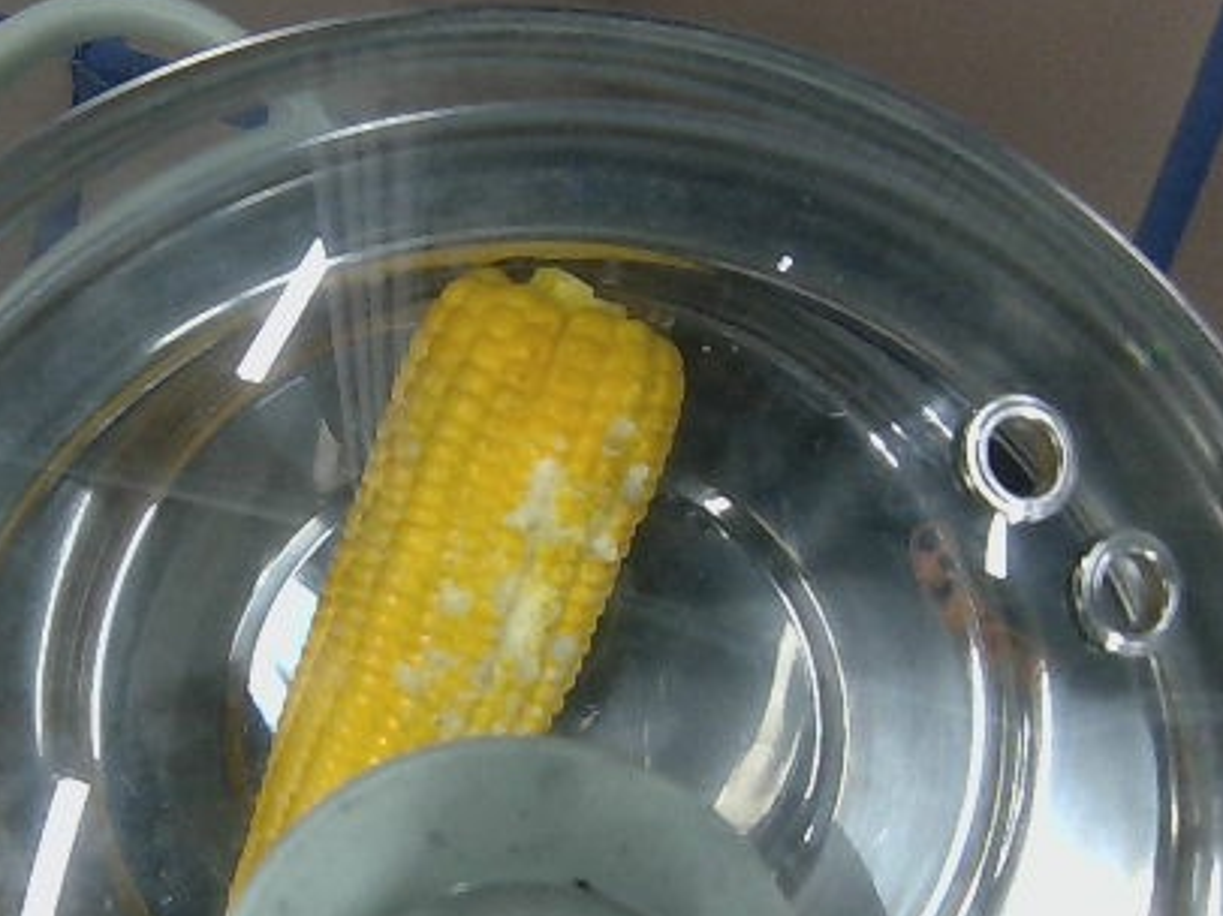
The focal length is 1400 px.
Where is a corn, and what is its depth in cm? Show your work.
Location: (483, 555)
Edges: (332, 565), (587, 656)
Apparent size = sqrt((587 - 332)^2 + (656 - 565)^2) = 271 px
Physical size ≈ 4.9 cm
Distance from the camera = focal length * physical size / apparent size = 1400 * 4.9 / 271 = 25.3 cm
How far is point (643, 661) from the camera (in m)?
0.295
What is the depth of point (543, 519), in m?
0.238
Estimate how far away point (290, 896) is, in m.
0.157
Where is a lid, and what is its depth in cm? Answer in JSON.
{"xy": [1131, 860], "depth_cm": 21.9}
